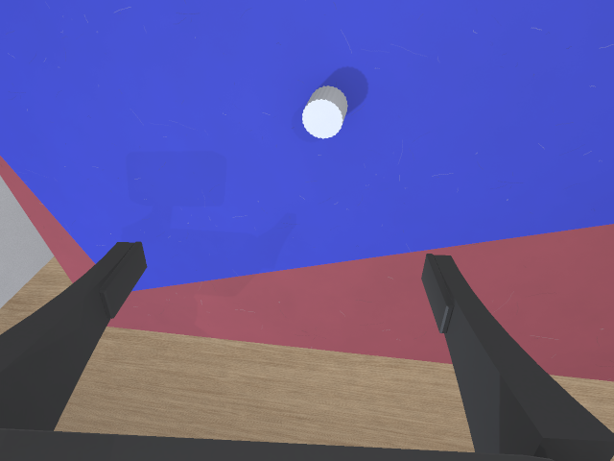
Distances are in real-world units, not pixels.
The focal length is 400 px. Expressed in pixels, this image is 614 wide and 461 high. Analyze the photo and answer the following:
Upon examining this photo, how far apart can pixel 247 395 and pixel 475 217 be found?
1.985 meters

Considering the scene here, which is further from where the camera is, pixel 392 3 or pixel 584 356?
pixel 584 356

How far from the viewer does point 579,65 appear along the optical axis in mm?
224

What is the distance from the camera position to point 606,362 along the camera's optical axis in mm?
364

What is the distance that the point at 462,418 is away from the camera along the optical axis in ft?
5.777

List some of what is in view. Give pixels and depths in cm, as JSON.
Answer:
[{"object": "cap", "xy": [325, 112], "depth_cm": 24.8}]

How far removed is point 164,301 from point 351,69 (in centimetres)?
32.6

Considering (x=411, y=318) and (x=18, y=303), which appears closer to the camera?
(x=411, y=318)

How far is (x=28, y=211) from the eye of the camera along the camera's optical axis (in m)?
0.404

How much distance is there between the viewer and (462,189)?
287 millimetres

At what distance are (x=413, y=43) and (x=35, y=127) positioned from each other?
0.305 metres

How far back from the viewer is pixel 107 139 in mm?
326

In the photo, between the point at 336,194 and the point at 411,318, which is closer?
the point at 336,194

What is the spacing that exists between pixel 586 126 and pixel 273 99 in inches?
7.70

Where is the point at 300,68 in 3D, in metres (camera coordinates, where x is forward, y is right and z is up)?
(0.258, -0.004, 0.103)

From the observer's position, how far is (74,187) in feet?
1.207

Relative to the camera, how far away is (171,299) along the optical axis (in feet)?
1.460

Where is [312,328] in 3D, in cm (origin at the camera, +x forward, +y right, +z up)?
(42.5, 0.6, -10.4)
